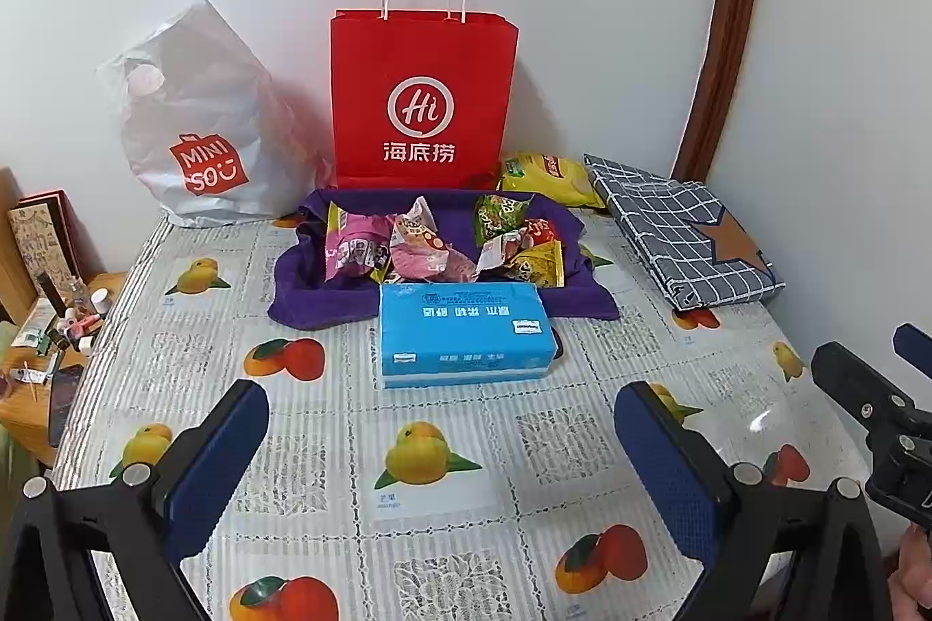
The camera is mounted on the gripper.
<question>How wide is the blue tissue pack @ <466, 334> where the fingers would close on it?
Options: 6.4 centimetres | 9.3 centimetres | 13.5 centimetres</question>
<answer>9.3 centimetres</answer>
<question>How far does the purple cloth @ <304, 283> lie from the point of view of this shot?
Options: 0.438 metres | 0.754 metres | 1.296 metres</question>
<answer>0.438 metres</answer>
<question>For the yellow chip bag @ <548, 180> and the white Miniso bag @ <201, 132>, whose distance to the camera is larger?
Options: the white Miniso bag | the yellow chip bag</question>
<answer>the yellow chip bag</answer>
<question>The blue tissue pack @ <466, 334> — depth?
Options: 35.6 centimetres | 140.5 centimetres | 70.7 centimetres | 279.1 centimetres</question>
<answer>35.6 centimetres</answer>
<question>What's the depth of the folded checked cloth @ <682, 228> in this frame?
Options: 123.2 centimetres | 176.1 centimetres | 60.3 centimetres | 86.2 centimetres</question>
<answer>60.3 centimetres</answer>
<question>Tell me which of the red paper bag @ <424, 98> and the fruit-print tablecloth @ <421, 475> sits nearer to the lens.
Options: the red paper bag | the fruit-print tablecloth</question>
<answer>the fruit-print tablecloth</answer>
